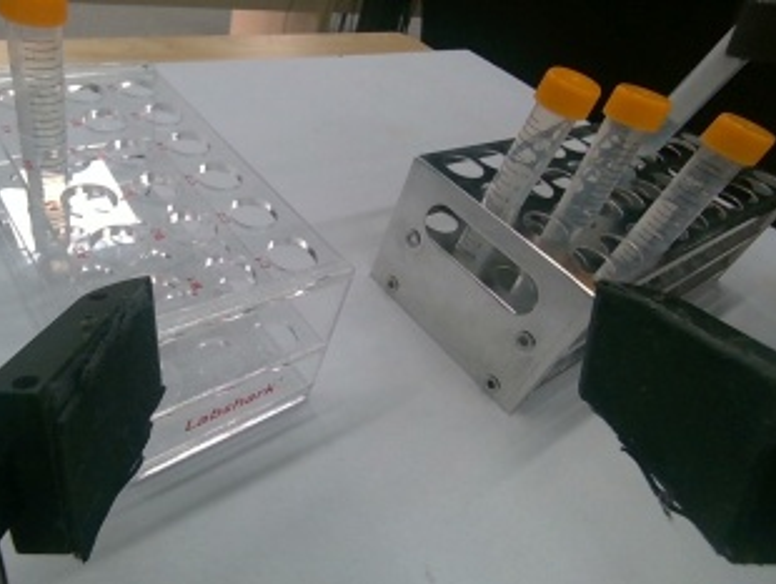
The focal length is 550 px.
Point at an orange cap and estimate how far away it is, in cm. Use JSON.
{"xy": [737, 139], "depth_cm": 19.7}
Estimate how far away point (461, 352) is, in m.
0.256
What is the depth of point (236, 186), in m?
0.201
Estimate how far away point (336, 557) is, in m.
0.182
